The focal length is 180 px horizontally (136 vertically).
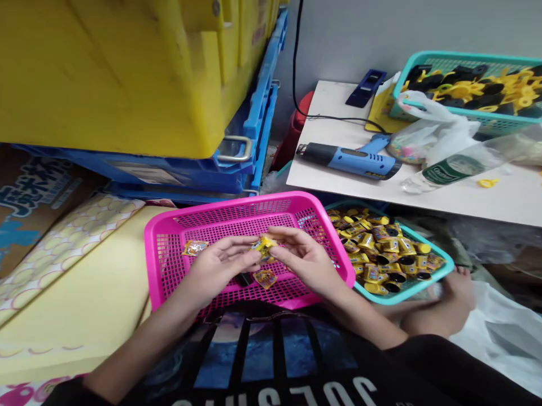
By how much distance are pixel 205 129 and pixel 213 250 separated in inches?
7.55

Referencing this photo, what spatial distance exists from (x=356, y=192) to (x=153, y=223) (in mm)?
487

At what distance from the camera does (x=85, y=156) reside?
0.865 feet

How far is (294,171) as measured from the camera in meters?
0.50

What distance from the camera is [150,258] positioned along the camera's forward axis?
0.967 ft

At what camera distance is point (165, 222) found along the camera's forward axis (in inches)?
13.00

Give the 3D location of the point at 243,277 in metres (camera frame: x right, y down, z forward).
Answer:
(-0.060, 0.214, 0.374)

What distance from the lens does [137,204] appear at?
428mm

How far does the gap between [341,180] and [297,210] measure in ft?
0.57

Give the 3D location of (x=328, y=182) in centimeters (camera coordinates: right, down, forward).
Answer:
(15.0, -7.1, 49.7)

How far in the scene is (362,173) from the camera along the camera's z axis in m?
0.48

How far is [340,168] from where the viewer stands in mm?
493

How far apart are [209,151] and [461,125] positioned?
59.5 cm

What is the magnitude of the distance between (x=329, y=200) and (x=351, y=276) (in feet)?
1.21

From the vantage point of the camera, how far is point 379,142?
522 mm

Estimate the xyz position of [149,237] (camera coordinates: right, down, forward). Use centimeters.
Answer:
(-22.6, 8.5, 30.4)

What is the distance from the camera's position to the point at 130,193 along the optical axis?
0.46 m

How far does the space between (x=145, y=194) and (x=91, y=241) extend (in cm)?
18.5
